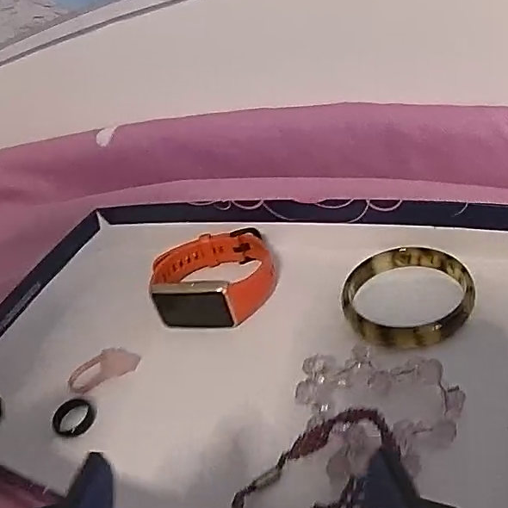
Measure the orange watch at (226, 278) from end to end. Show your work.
True size ≈ 6.3 cm
Edges: (149, 290), (275, 272)
Size in pixels = √((275 − 149)² + (290 − 272)²) = 127 px
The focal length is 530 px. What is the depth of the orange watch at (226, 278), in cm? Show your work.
Distance = focal length × true size ÷ size in pixels = 530 × 6.3 ÷ 127 = 26.3 cm
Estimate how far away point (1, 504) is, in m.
0.217
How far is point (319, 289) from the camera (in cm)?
25.8
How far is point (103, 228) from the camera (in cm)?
34.9
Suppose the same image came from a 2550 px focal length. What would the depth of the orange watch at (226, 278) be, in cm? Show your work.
Distance = focal length × true size ÷ size in pixels = 2550 × 6.3 ÷ 127 = 126.5 cm
